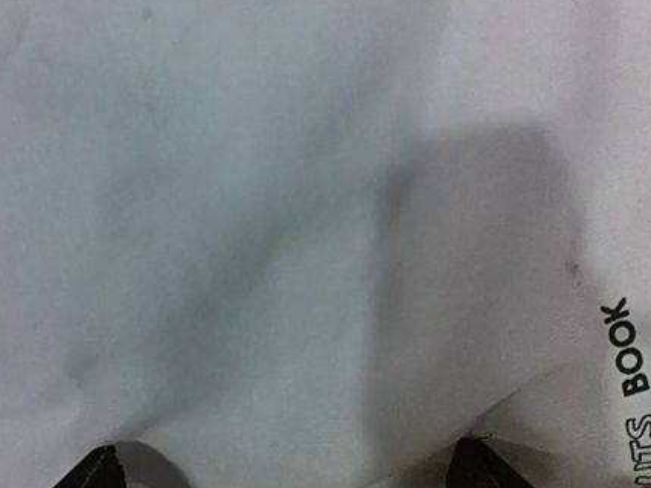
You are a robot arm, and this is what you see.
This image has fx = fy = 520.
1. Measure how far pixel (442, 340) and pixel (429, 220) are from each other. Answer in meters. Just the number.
0.024
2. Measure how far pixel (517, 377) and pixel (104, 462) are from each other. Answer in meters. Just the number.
0.082
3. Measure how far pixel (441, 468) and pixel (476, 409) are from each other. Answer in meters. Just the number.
0.014
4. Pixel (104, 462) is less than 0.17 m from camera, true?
yes
